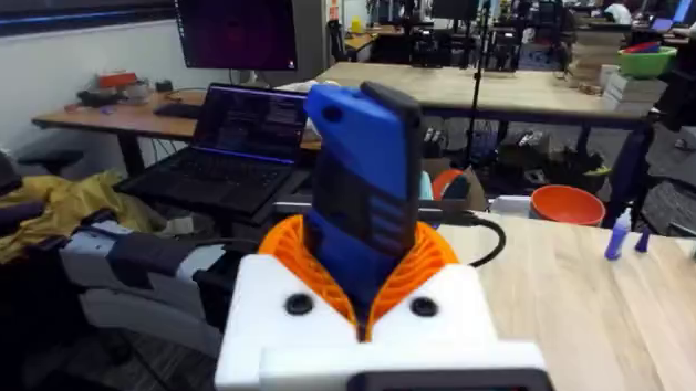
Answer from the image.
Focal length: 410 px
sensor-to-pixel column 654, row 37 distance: 12.7 ft
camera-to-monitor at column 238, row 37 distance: 5.8 ft
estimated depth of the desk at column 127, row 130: 5.4 ft
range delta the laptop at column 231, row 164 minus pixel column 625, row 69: -2.7 ft
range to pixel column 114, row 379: 5.0 ft
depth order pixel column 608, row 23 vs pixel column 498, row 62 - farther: Pixel column 498, row 62
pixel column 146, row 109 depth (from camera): 6.1 ft
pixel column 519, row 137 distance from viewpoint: 9.5 ft
